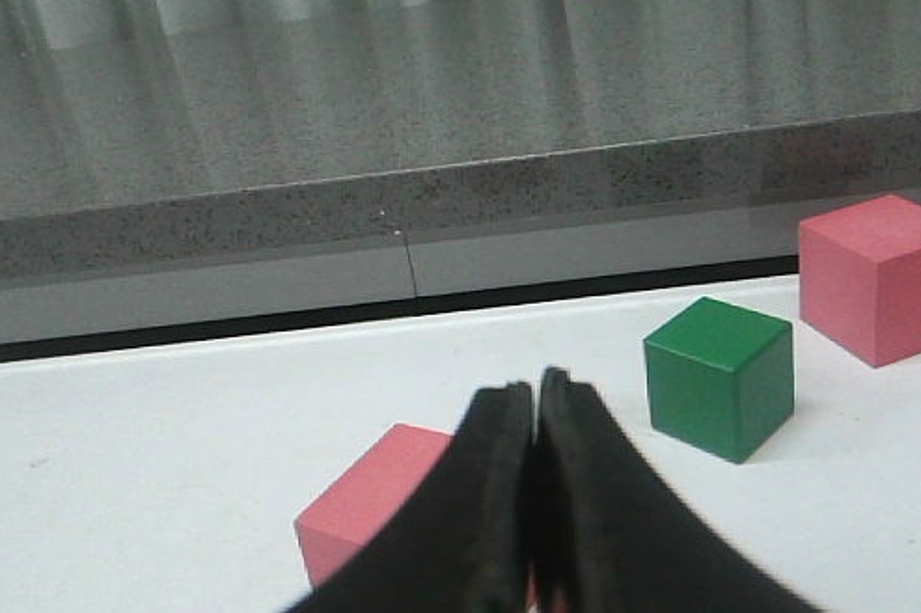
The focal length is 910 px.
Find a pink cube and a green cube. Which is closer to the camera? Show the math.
Pink cube: at (886, 263), depth ~ 43.5 cm
Green cube: at (720, 358), depth ~ 39.3 cm
Compare the depths: 39.3 < 43.5
Closer: green cube
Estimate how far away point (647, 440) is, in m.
0.427
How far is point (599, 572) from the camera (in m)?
0.074
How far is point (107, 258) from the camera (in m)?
0.558
